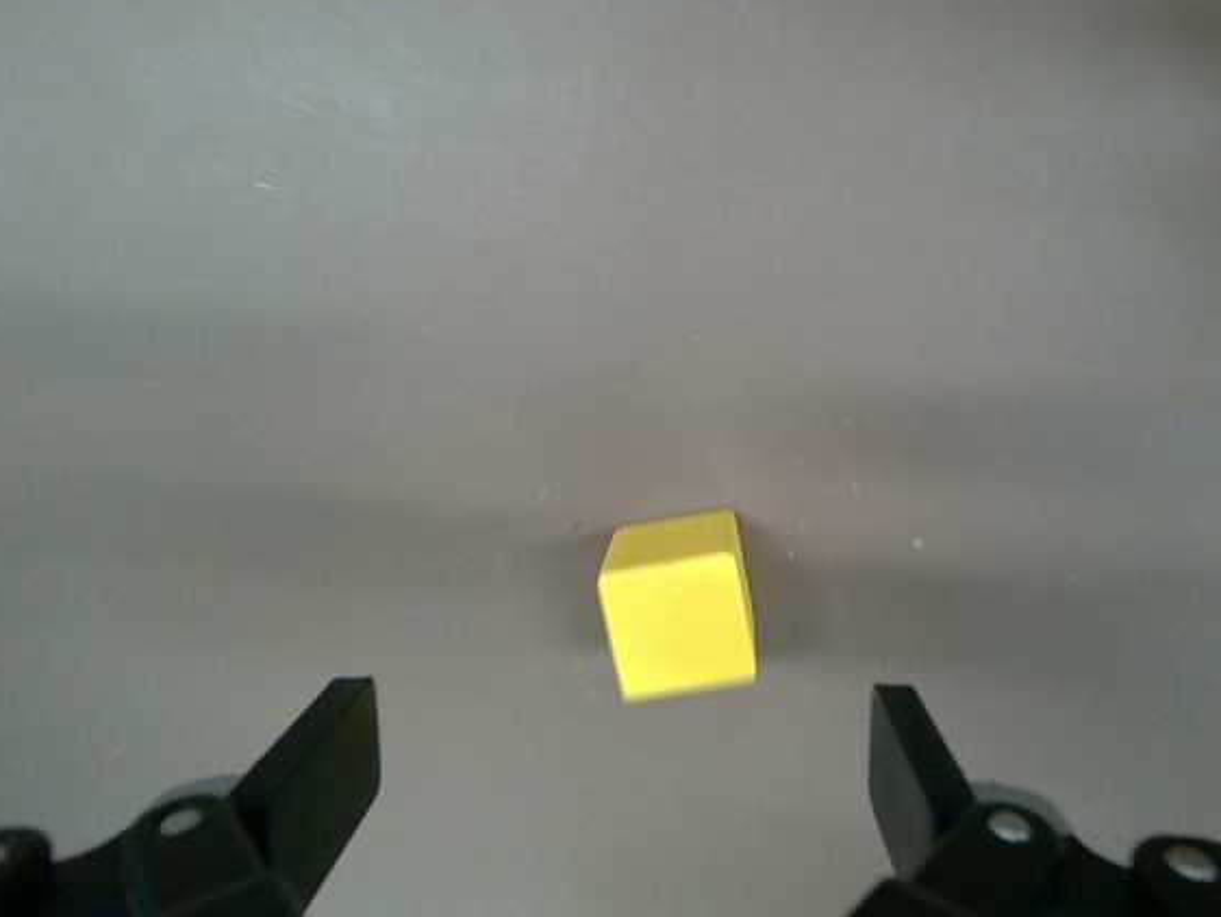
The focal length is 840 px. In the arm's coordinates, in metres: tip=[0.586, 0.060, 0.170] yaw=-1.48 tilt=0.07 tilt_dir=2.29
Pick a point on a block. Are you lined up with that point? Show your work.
Block: pixel (678, 603)
Where the gripper would land: (682, 478)
Error right in the image: about 0.001 m
Error up in the image: about -0.032 m
Image right, in the arm's axes = (cos(yaw), sin(yaw)) = (cos(-1.48), sin(-1.48)) = (0.091, -0.996)
Image up, in the arm's axes = (-sin(yaw), cos(yaw)) = (0.996, 0.091)
Move = error right * image right + error up * image up = 0.001 * (0.091, -0.996) + (-0.032) * (0.996, 0.091) = (-0.032, -0.004) m
Target = tip + move = (0.586, 0.060) + (-0.032, -0.004) = (0.554, 0.056) m
Length of the move = sqrt((-0.032)^2 + (-0.004)^2) = 0.032 m
Lined up (within 0.02 m)? 0.032 >= 0.02, so no
